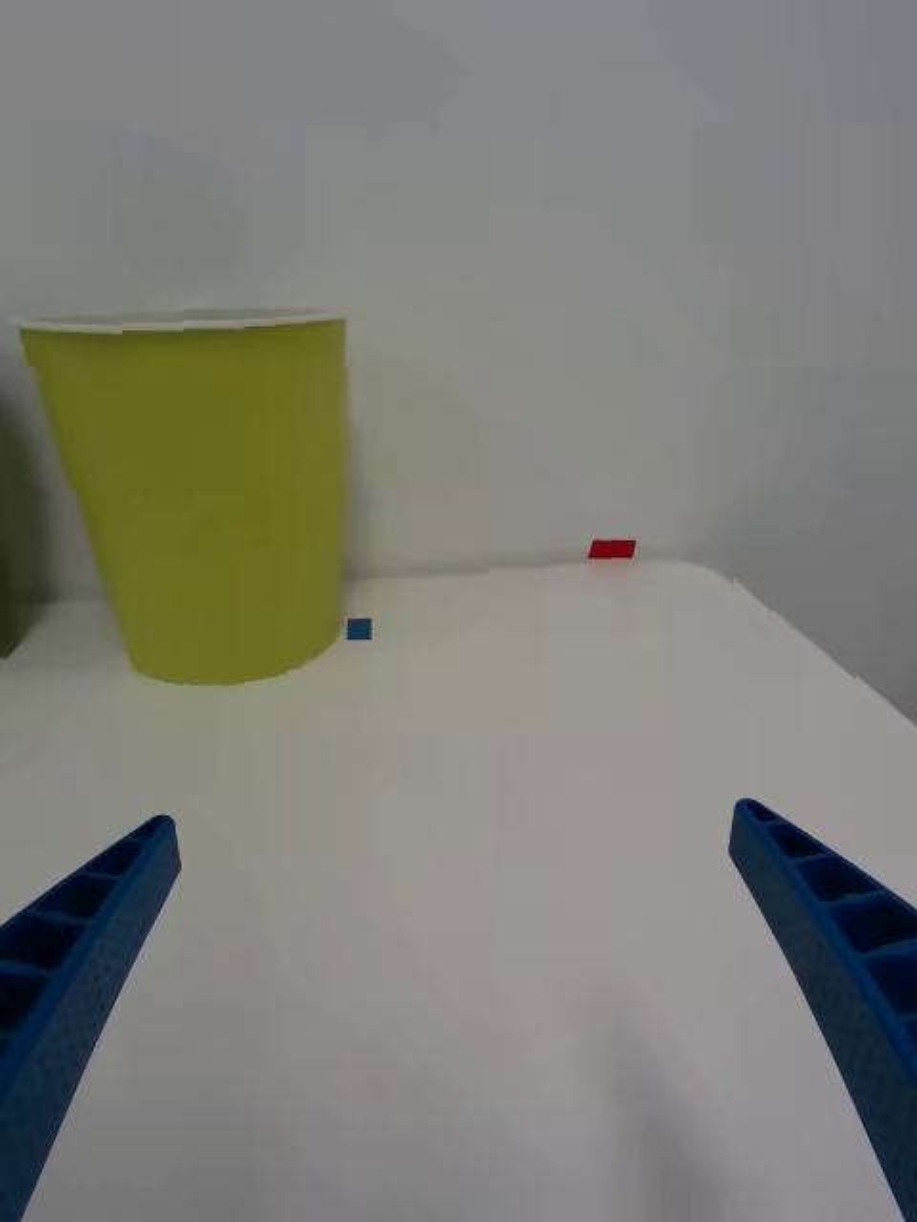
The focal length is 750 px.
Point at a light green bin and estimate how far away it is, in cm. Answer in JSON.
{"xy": [205, 503], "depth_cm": 44.2}
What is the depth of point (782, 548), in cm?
73.9
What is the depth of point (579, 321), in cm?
61.2
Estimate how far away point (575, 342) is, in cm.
61.9
